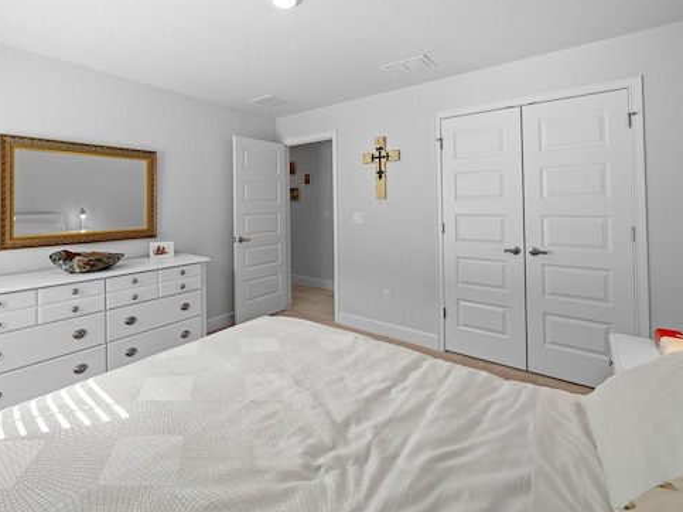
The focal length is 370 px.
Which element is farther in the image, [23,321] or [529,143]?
[529,143]

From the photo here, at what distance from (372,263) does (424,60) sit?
196 centimetres

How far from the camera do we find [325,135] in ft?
13.7

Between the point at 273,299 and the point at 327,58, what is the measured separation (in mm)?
2778

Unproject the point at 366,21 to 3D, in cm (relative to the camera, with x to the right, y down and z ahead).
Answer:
(16, -148, 233)

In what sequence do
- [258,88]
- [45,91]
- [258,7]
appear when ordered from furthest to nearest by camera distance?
[258,88]
[45,91]
[258,7]

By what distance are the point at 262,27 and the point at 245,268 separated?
250 cm

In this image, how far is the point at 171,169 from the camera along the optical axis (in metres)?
3.63

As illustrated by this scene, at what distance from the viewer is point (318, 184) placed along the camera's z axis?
20.9 ft

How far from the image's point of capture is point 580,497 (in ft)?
2.75

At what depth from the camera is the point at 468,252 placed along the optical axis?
10.8 ft

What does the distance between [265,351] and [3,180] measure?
2457 millimetres

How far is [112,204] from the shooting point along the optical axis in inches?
127

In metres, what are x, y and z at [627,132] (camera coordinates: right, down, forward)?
(1.96, -0.85, 2.59)

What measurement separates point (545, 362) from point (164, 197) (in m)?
3.68

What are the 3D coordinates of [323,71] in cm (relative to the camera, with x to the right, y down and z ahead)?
(-16, -156, 312)

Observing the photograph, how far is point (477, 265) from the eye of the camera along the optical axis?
10.7 ft

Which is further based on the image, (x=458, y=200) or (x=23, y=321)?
(x=458, y=200)

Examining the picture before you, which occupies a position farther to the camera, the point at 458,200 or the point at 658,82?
the point at 458,200

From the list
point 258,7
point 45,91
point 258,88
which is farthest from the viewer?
point 258,88

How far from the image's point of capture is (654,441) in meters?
0.82

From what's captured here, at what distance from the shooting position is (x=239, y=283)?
4.12 m

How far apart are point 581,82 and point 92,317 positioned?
12.8ft
